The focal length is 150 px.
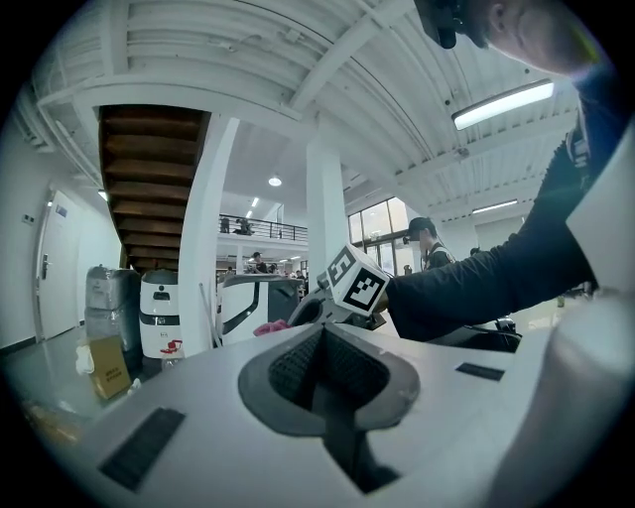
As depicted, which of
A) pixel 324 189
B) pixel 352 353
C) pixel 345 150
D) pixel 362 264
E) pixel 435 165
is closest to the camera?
pixel 352 353

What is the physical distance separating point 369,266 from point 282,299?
123.1 cm

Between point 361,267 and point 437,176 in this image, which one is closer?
point 361,267

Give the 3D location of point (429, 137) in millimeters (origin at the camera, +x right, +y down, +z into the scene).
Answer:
(1398, -1447, 1405)

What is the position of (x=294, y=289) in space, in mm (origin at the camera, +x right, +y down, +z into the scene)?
(-241, 365, 1334)

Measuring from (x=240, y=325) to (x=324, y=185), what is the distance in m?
1.31

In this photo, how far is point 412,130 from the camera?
1362 millimetres

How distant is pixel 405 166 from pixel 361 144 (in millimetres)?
945

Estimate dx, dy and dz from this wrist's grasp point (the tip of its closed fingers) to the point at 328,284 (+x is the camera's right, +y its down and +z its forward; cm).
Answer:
(0.5, 0.2, 12.3)

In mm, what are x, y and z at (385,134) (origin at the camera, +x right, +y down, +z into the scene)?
(799, -1420, 1495)

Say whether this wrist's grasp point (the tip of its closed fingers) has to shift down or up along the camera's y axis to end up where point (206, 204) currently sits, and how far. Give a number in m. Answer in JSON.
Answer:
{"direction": "up", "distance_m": 0.375}

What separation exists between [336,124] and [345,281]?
1871 mm

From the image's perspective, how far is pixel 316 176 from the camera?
1210 mm

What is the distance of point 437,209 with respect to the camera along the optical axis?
3277mm

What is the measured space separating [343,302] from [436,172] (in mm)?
2644

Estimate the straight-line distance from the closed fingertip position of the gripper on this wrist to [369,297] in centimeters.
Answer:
8.9

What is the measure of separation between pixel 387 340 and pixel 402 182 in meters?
2.79

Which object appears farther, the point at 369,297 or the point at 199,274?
the point at 199,274

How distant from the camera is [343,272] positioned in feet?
0.63

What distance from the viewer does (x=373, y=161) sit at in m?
1.79

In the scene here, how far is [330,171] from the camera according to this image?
3.933 ft

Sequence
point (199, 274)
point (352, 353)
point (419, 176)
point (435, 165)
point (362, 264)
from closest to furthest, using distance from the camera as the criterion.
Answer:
point (352, 353), point (362, 264), point (199, 274), point (435, 165), point (419, 176)

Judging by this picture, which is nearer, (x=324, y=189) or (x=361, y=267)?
(x=361, y=267)

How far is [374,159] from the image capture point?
1797 millimetres

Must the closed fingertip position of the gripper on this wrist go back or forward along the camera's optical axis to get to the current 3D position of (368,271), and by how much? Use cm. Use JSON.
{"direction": "forward", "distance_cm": 6.4}

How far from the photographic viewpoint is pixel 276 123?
1.11 metres

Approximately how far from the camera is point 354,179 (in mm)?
5795
